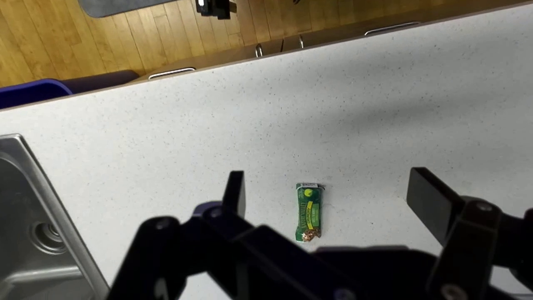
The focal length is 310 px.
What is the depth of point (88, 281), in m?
0.714
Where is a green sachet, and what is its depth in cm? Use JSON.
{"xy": [308, 190], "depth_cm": 54.8}
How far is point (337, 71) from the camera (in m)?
0.479
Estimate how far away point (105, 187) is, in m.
0.599
